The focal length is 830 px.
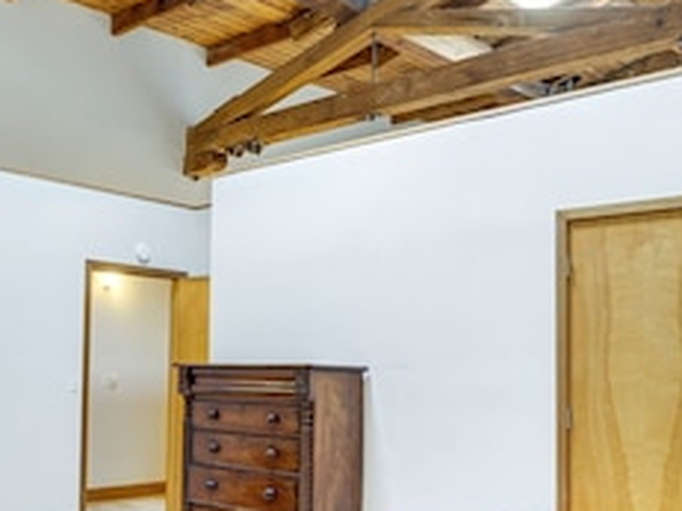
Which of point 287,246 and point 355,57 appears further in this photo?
point 355,57

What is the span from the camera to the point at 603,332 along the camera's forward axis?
4.21 metres

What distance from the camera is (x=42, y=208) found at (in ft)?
19.1

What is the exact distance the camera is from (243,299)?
554 cm

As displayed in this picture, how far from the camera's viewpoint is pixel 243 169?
5632mm

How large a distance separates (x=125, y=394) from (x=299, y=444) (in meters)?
3.75

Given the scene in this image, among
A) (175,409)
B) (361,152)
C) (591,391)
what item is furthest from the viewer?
(175,409)

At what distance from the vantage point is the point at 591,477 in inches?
162

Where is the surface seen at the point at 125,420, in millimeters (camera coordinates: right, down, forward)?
(-2095, 1593, 7677)

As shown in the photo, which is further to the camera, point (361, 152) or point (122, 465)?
point (122, 465)

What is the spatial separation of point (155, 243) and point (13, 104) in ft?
5.00

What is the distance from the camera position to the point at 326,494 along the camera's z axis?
4.51m

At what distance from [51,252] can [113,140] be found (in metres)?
1.39

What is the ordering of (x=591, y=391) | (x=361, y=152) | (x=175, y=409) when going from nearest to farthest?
1. (x=591, y=391)
2. (x=361, y=152)
3. (x=175, y=409)

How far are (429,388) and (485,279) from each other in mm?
668

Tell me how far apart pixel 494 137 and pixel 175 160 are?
361 cm

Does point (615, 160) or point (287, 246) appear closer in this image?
point (615, 160)

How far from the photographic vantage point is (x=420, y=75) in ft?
18.8

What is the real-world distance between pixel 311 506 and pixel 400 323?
115 centimetres

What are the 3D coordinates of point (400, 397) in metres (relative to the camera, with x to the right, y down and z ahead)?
(0.30, 0.81, 4.76)

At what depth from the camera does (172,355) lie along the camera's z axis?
722cm

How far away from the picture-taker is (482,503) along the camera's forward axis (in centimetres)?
440

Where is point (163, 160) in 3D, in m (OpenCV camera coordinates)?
(-1.60, -0.82, 7.30)
